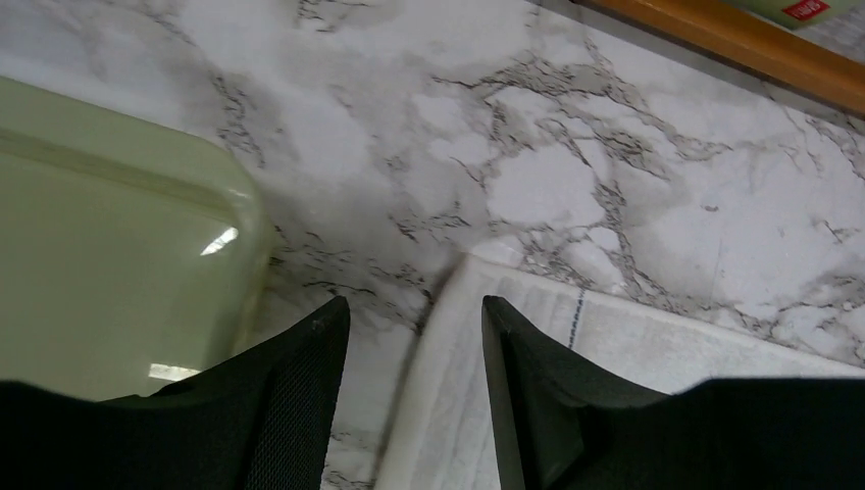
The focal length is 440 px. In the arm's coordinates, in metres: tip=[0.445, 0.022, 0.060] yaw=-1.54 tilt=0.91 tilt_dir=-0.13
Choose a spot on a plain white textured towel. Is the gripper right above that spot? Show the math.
Plain white textured towel: pixel (668, 351)
Spot straight below the gripper: (397, 294)
Offset right in the image ≈ 0.138 m
Offset up in the image ≈ -0.031 m
Image right, in the arm's axes = (cos(yaw), sin(yaw)) = (cos(-1.54), sin(-1.54)) = (0.031, -1.000)
Image up, in the arm's axes = (-sin(yaw), cos(yaw)) = (1.000, 0.031)
Move = offset right · image right + offset up · image up = 0.138 · (0.031, -1.000) + (-0.031) · (1.000, 0.031) = (-0.027, -0.139) m
Goal = tip + move = (0.445, 0.022) + (-0.027, -0.139) = (0.418, -0.117) m
Distance to move = √((-0.027)² + (-0.139)²) = 0.142 m
Lined up (within 0.02 m)? 0.142 ≥ 0.02, so no
